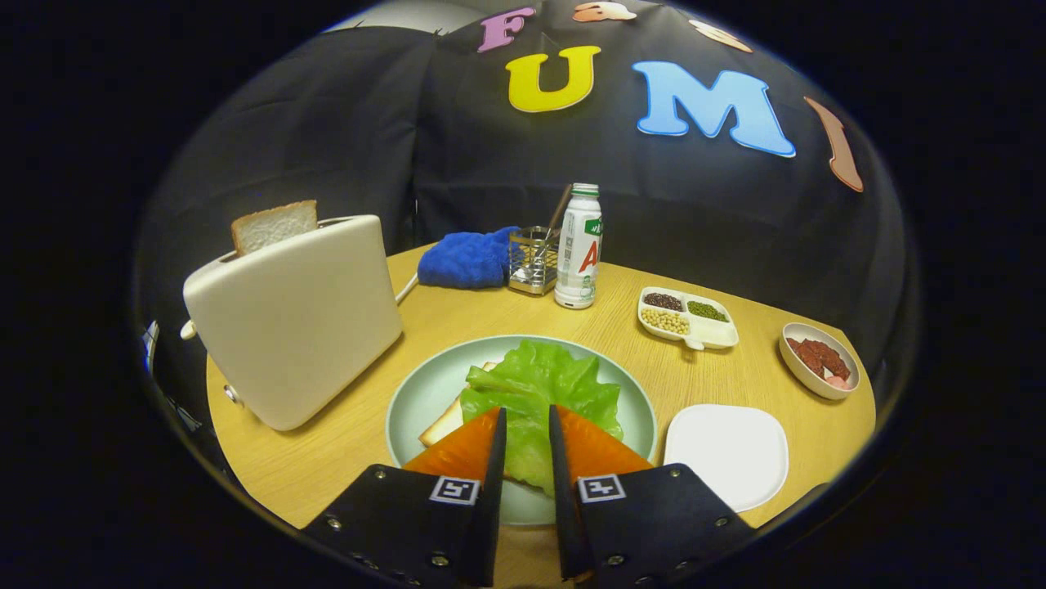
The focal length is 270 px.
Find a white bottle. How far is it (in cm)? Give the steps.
Pixel: (578, 245)
Edge pixels: (559, 244), (600, 248)
Size in pixels = √((600 − 559)² + (248 − 244)²) = 41 px
True size ≈ 5.8 cm
Distance = focal length × true size / size in pixels = 270 × 5.8 / 41 = 38.2 cm
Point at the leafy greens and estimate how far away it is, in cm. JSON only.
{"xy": [539, 380], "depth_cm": 20.1}
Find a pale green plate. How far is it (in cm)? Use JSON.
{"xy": [416, 392], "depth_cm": 20.4}
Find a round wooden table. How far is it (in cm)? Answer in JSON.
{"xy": [344, 447], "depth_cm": 15.8}
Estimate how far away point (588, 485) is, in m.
0.063
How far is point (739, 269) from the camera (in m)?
0.444
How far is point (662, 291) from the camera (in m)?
0.446
